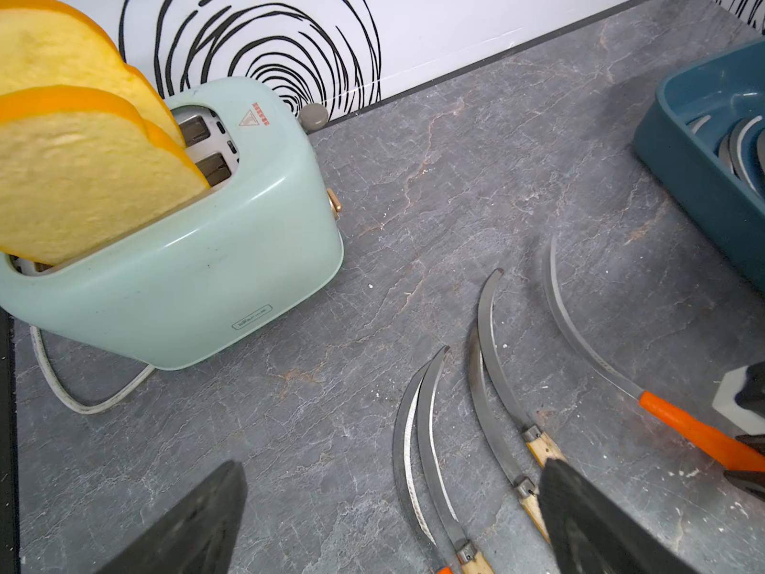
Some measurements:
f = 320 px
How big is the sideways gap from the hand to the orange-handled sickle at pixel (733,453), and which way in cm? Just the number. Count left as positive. -28.3
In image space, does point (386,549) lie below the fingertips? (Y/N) Y.
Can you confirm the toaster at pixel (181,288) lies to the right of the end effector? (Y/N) N.
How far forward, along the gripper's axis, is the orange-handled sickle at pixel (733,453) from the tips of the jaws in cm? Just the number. 11.7
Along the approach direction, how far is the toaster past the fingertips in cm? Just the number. 14.5
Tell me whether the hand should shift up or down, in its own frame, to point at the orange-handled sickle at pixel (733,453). down
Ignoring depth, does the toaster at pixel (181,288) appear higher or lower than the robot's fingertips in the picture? Higher.
